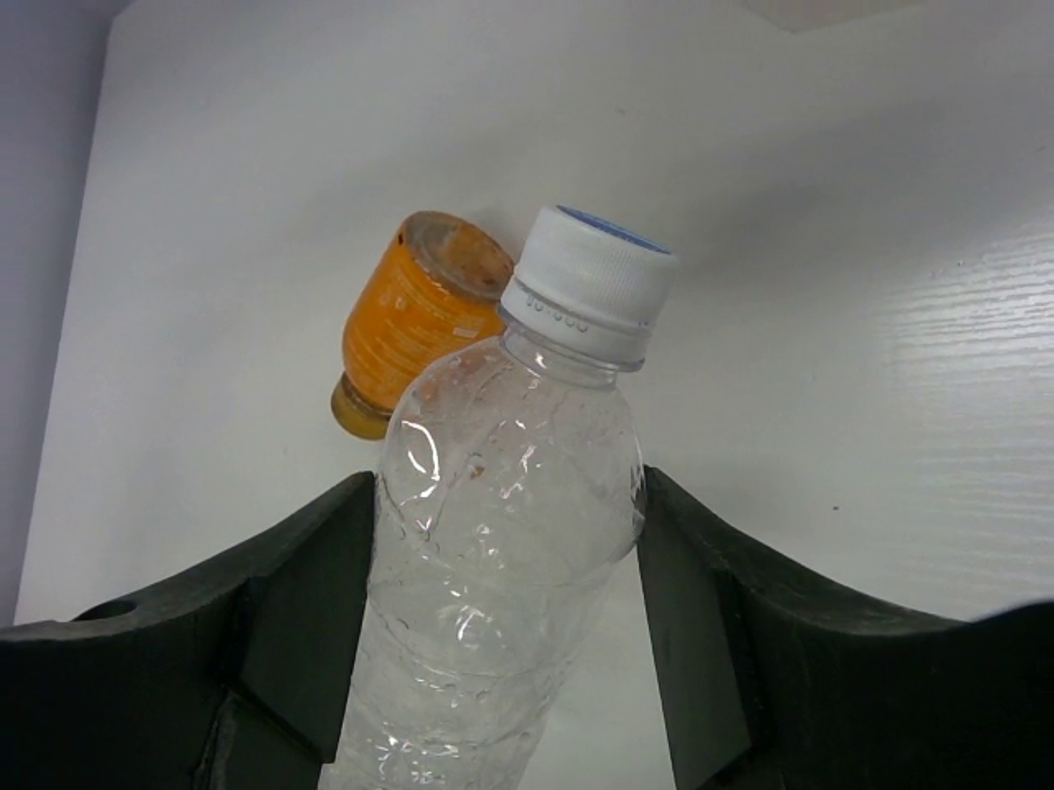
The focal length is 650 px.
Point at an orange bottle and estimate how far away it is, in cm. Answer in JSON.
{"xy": [404, 321], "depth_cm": 27.6}
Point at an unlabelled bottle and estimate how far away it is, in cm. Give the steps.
Position in the image: (496, 562)
Edges: (377, 486), (637, 536)
Size in the image = √((637 - 377)² + (536 - 486)²) = 265 px
Physical size ≈ 5.5 cm
Distance from the camera = focal length × physical size / size in the image = 650 × 5.5 / 265 = 13.5 cm
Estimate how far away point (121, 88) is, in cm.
69.0
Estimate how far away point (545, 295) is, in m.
0.122
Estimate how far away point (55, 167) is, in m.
0.716
